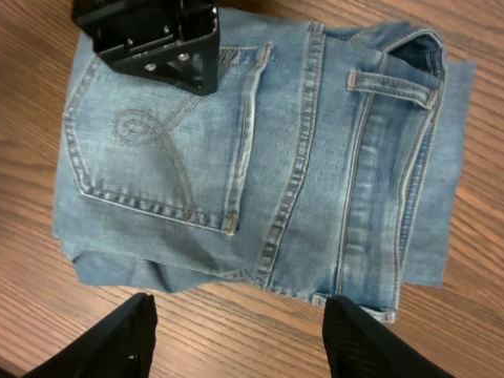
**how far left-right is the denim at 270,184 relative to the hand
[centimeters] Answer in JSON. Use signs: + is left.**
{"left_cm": -2.2}

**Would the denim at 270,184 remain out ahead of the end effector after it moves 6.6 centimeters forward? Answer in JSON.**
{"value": true}

